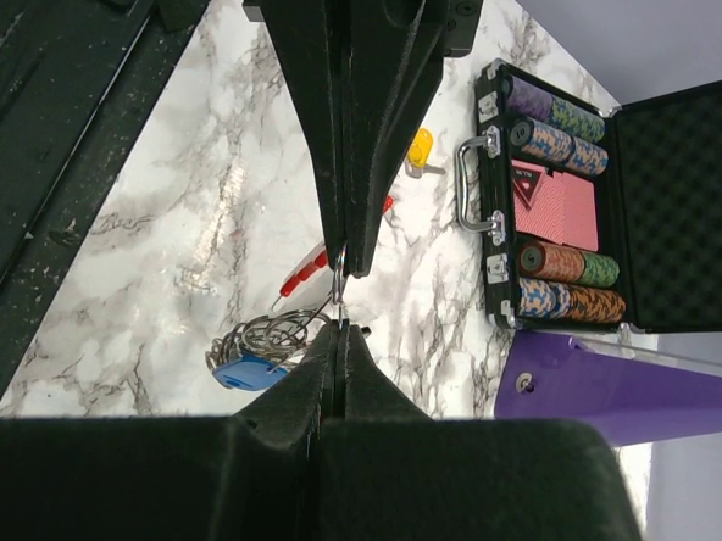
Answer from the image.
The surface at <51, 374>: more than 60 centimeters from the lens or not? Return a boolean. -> False
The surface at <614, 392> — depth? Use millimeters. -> 408
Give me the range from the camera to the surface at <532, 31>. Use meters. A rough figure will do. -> 0.64
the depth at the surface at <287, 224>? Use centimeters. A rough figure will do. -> 40
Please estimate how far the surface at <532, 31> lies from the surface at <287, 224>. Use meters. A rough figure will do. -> 0.48
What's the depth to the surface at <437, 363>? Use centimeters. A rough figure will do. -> 46
